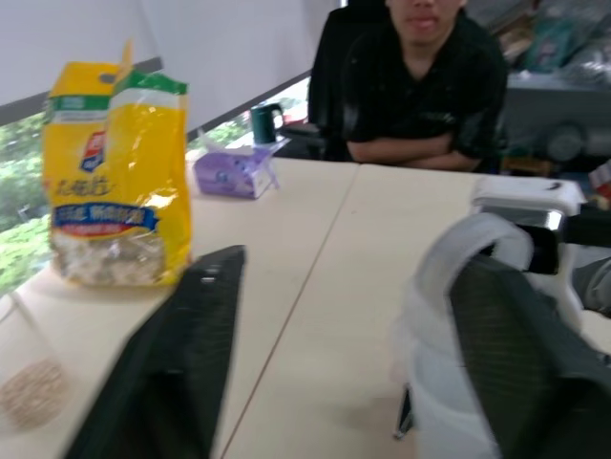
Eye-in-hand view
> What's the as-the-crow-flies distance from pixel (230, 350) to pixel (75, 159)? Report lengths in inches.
17 inches
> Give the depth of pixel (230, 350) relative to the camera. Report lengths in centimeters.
9 centimeters
